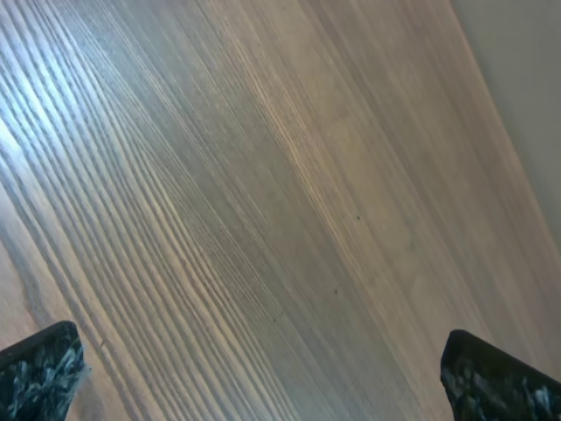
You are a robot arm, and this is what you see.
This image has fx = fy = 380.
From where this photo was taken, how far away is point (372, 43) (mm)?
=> around 444 millimetres
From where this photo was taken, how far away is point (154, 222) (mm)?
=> around 291 millimetres
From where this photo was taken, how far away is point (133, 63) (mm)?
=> around 298 millimetres
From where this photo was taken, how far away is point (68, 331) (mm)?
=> around 88 millimetres
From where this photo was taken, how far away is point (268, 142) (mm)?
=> around 354 millimetres
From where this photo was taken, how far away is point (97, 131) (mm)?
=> around 278 millimetres
